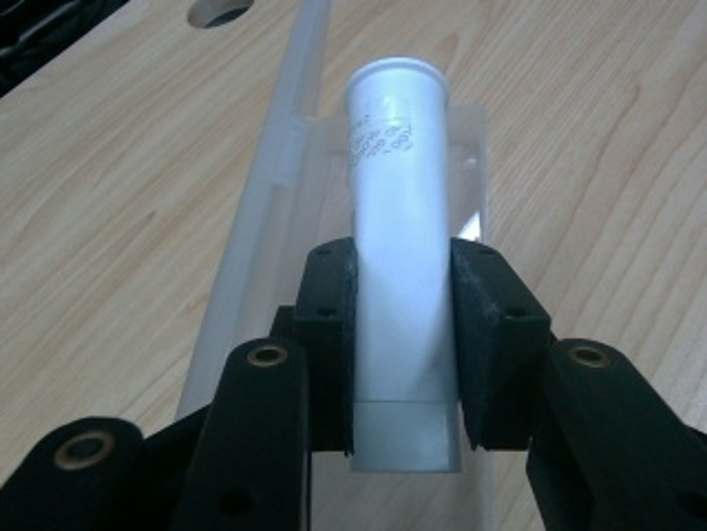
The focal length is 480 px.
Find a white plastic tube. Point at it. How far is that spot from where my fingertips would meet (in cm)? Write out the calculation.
Where the fingertips would meet: pixel (396, 297), depth ≈ 11.4 cm
White plastic tube: pixel (398, 209), depth ≈ 10.1 cm
Forward = object depth - fingertip depth = 10.1 - 11.4 = -1.3 cm
Right of the fingertips ≈ -0.1 cm
Down from the fingertips ≈ -1.9 cm
Total distance = √(forward² + right² + down²) = √((-1.3)² + (-0.1)² + (-1.9)²) = 2.3 cm
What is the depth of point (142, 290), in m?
0.205
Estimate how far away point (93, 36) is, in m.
0.334
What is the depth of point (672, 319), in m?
0.151
